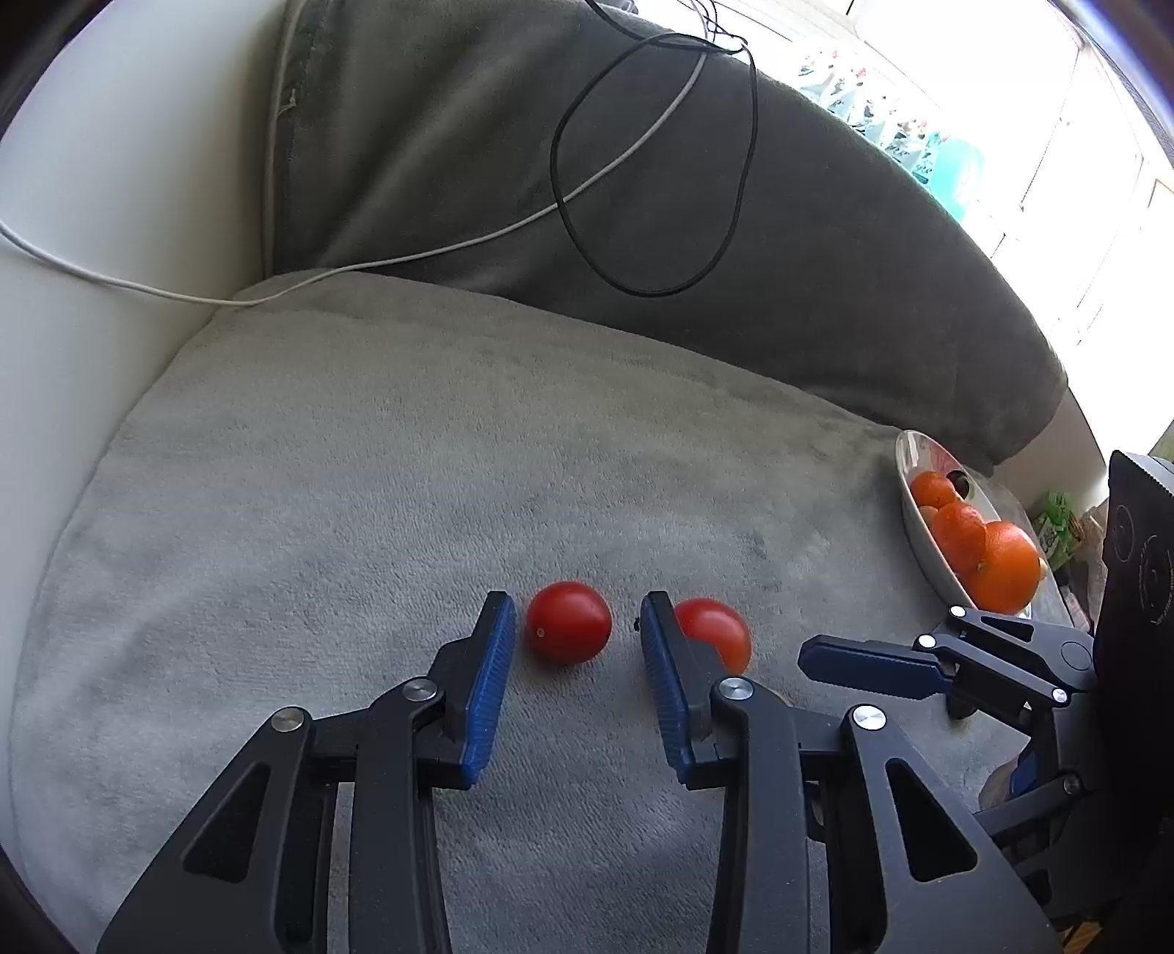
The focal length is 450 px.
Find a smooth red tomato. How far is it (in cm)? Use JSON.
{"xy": [569, 617], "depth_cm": 12.3}
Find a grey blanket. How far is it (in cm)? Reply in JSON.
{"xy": [356, 455], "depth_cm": 15.2}
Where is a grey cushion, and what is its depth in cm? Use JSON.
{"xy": [417, 114], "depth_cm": 16.8}
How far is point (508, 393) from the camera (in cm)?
19.7
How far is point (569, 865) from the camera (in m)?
0.089
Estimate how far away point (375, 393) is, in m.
0.173
